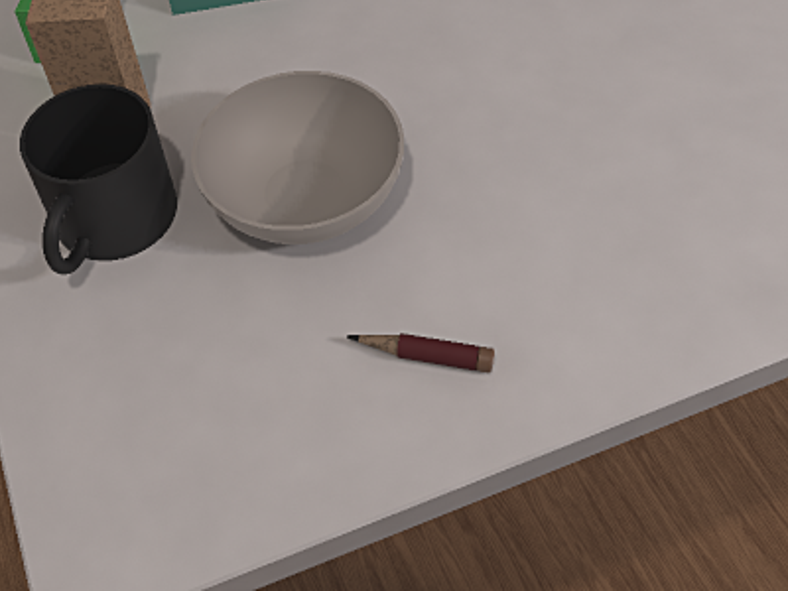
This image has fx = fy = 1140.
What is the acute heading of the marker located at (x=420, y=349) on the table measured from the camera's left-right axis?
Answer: 12°.
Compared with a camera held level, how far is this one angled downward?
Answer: 55°.
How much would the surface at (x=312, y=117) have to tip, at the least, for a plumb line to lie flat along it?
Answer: 40°.
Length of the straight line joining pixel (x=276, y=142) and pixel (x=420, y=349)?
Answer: 19.6 cm.
